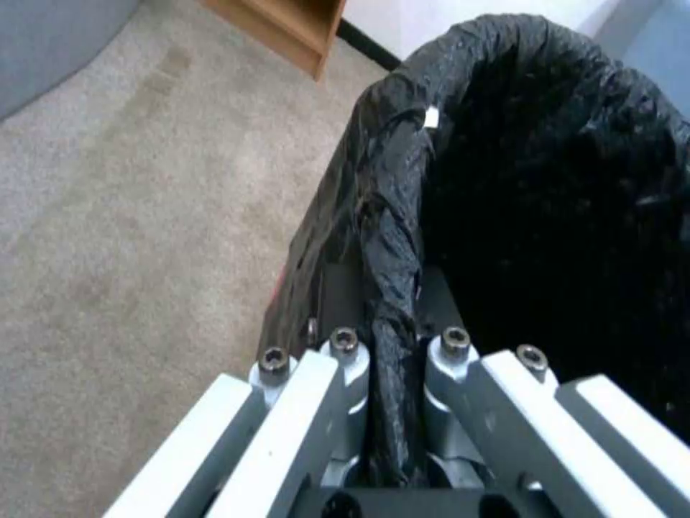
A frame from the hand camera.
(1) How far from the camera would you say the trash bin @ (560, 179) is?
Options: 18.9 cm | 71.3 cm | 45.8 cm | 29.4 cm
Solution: 18.9 cm
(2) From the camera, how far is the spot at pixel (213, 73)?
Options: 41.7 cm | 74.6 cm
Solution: 74.6 cm
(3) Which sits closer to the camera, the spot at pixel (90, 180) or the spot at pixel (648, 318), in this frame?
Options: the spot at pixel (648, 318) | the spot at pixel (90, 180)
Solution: the spot at pixel (648, 318)
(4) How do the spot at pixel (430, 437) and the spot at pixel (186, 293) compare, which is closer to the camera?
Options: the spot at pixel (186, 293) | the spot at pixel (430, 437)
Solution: the spot at pixel (430, 437)
